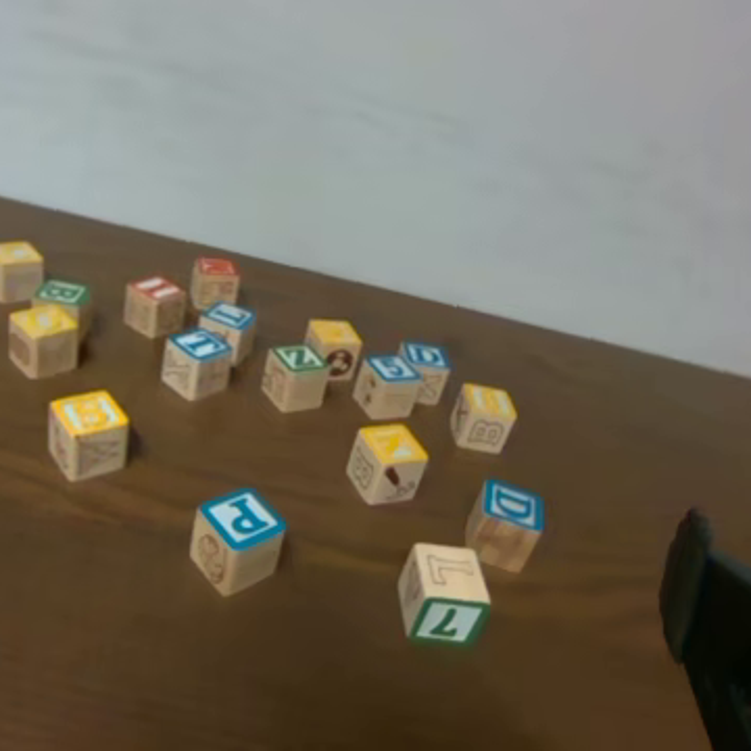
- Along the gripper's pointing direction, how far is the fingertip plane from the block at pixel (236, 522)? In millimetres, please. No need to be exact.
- Estimated 169 mm.
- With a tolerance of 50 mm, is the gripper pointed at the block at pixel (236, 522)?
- no
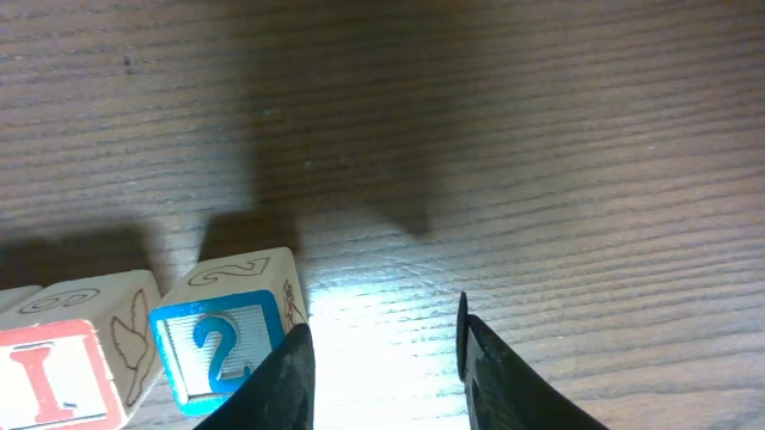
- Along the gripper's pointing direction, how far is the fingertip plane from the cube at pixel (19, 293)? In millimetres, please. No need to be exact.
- Estimated 17 mm.
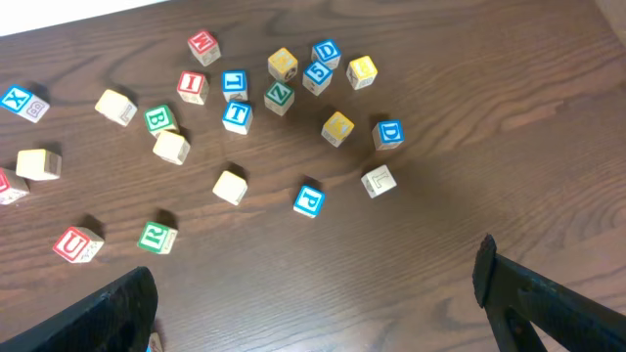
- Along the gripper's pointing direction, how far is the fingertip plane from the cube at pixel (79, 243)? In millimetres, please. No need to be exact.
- Estimated 216 mm.
